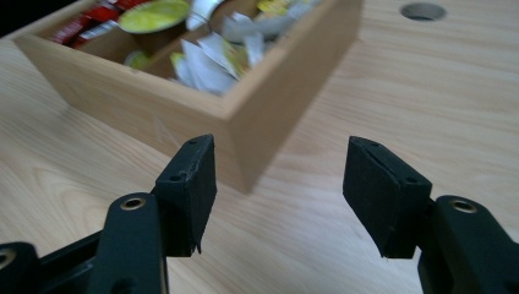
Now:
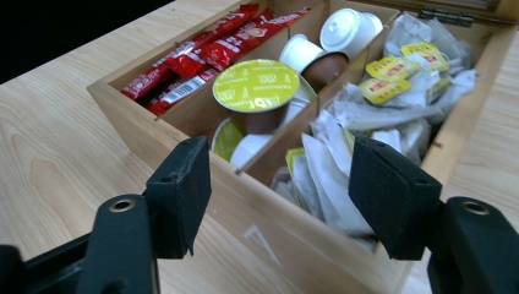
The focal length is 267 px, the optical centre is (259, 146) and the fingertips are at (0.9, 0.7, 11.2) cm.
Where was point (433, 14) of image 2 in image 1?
out of view
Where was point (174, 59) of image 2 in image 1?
[92, 11]
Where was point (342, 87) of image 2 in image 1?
[229, 15]
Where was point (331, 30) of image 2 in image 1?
out of view
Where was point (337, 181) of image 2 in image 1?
[210, 68]
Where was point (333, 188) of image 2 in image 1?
[205, 72]
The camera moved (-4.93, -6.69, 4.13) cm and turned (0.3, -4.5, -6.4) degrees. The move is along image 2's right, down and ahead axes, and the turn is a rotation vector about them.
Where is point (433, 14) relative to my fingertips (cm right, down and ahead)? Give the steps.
Match in image 1: out of view, so can't triangulate
Depth by eye ≈ 21.4 cm
Right of the camera ≈ 14.2 cm
Down from the camera ≈ -10.8 cm
Offset = (right, down, depth) − fingertips = (14.2, -10.8, 21.4) − (0.9, 0.7, 11.2) = (13.3, -11.5, 10.2) cm
Between the fingers? no
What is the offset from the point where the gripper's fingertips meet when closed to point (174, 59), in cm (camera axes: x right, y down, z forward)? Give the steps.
Match in image 1: (92, 11)
Lens distortion: small
Corrected for the turn = (92, 11) rotated by (-0.3, 4.5, 6.4) degrees = (135, 3)
Parallax in y = 3 − 59 = -56 px
Pixels from centre = 3 − 146 = -143 px
Depth = (focal length × move down − pixels from centre × move ahead) / parallax = (267 × (-6.69) − (-143) × 4.13) / (-56) = (-1786.23 − (-590.59)) / (-56) = -1195.64 / (-56) = 21.4 cm
Right of the camera = (x − centre x) × depth / focal length = (174 − 259) × 21.4 / 267 = -6.8 cm
Down from the camera = (y − centre y) × depth / focal length = (59 − 146) × 21.4 / 267 = -7.0 cm
Offset = (right, down, depth) − fingertips = (-6.8, -7.0, 21.4) − (0.9, 0.7, 11.2) = (-7.7, -7.7, 10.2) cm
Between the fingers? no
